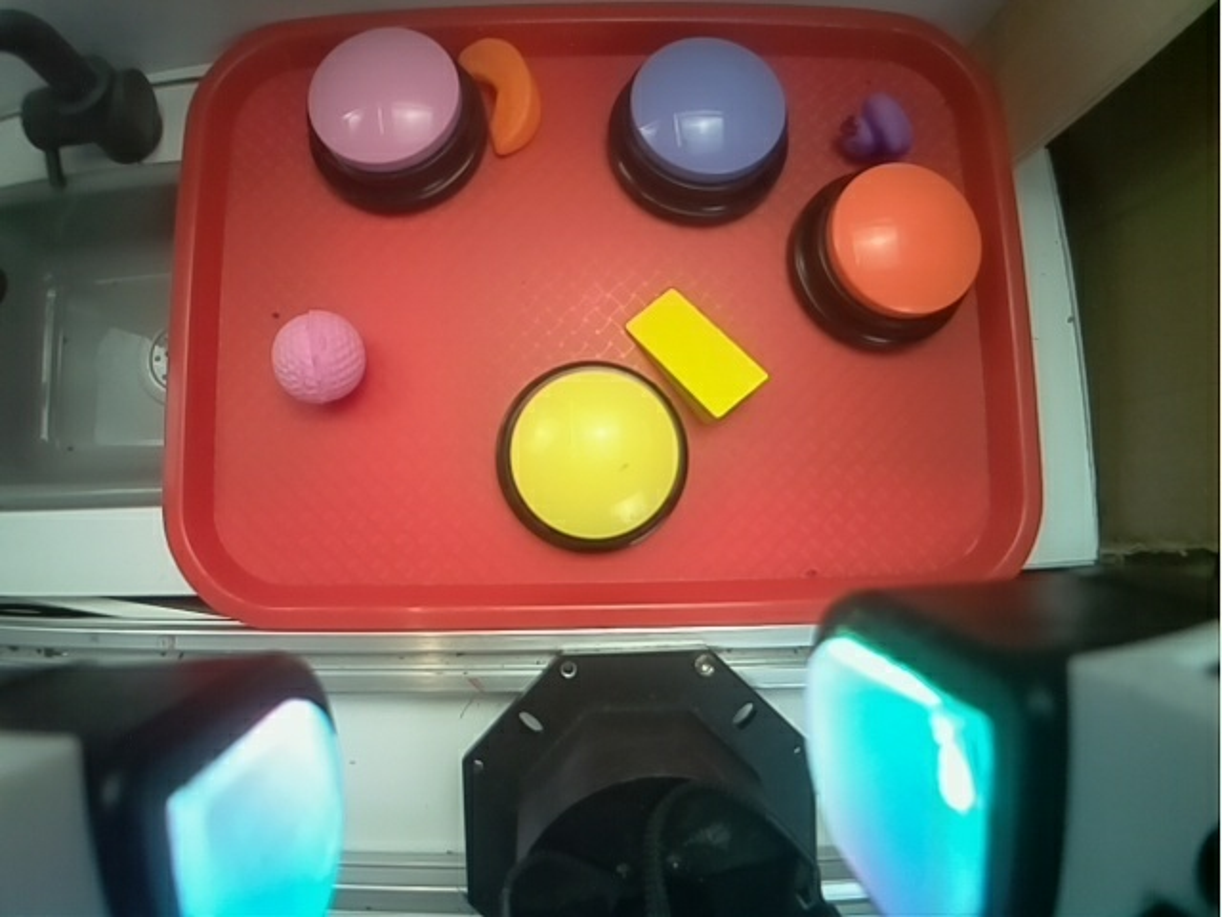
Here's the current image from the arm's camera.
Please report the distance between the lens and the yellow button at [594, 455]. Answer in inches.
Approx. 11.1 in.
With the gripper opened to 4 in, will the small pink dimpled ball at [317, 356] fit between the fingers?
Yes.
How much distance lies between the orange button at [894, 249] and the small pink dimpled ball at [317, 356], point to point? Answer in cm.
Approx. 27.3 cm.
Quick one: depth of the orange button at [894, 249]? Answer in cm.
Approx. 29.0 cm.
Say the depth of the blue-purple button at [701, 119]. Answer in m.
Approx. 0.292 m.
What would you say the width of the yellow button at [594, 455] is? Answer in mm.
Approx. 86 mm.
